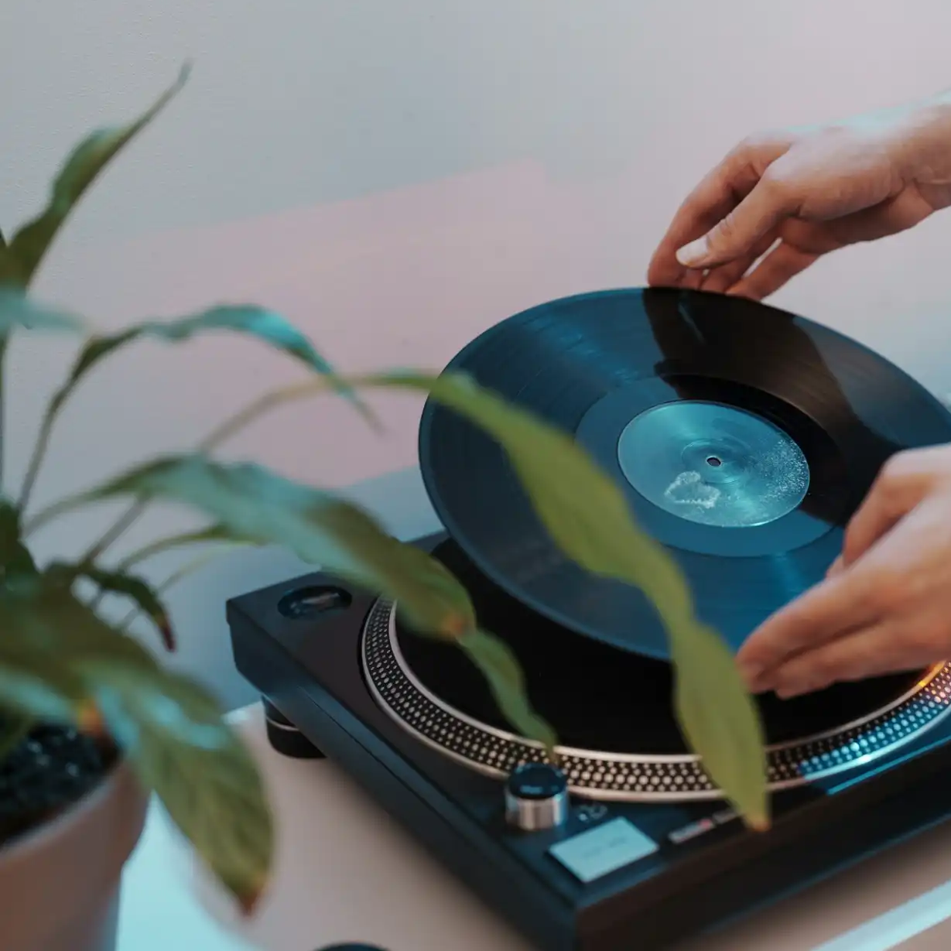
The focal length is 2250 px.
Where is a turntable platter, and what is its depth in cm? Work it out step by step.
Location: (624, 702)
Edges: (366, 675), (932, 724)
Apparent span = √((932 - 366)² + (724 - 675)²) = 568 px
True span ≈ 30.0 cm
Distance from the camera = focal length × true span / apparent span = 2250 × 30.0 / 568 = 118.8 cm
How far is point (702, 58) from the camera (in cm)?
154.0
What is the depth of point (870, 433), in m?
1.301
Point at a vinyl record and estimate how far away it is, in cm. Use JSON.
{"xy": [679, 449], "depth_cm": 126.6}
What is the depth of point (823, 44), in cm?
159.9
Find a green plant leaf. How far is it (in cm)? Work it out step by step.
Location: (327, 549)
Edges: (162, 460), (550, 731)
Apparent span = √((550 - 162)² + (731 - 460)²) = 473 px
True span ≈ 19.0 cm
Distance from the camera = focal length × true span / apparent span = 2250 × 19.0 / 473 = 90.4 cm
